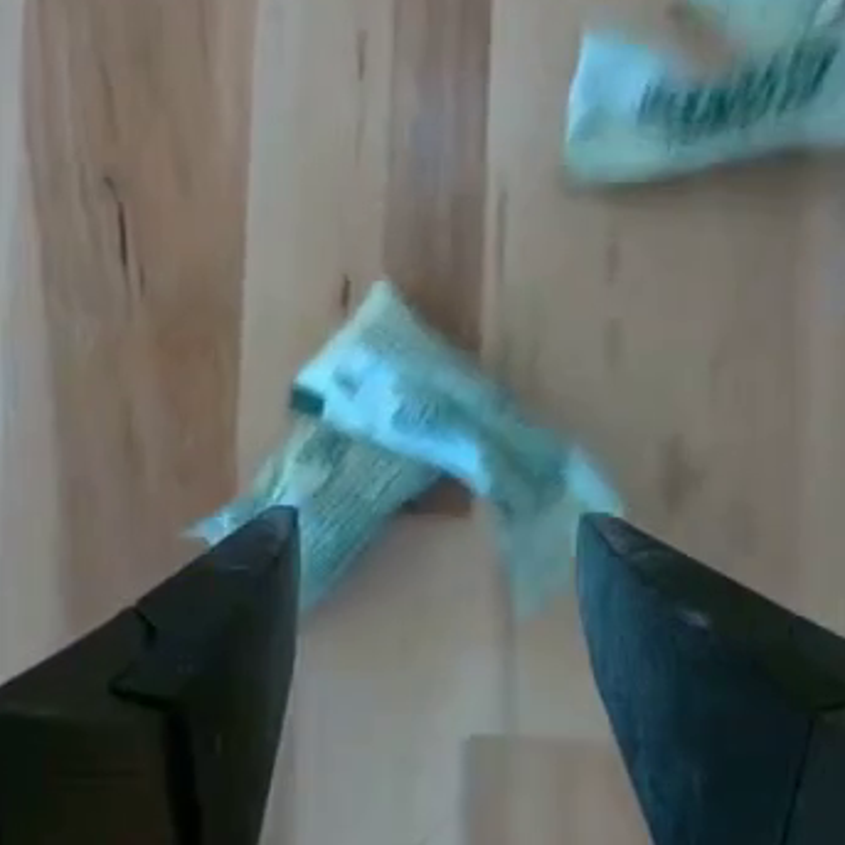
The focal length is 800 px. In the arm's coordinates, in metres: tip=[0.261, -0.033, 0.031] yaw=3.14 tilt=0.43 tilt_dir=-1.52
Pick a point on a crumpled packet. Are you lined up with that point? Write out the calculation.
Crumpled packet: pixel (410, 434)
Going straight down, the gripper lands at: (438, 537)
Offset right in the picture: about -0.006 m
Offset up in the picture: about 0.018 m
Picture right, in the arm's axes = (cos(yaw), sin(yaw)) = (cos(3.14), sin(3.14)) = (-1.000, 0.002)
Picture up, in the arm's axes = (-sin(yaw), cos(yaw)) = (-0.002, -1.000)
Move = offset right * picture right + offset up * picture up = -0.006 * (-1.000, 0.002) + 0.018 * (-0.002, -1.000) = (0.006, -0.018) m
Target = tip + move = (0.261, -0.033) + (0.006, -0.018) = (0.267, -0.051) m
Length of the move = sqrt(0.006^2 + (-0.018)^2) = 0.019 m
Lined up (within 0.02 m)? 0.019 < 0.02, so yes
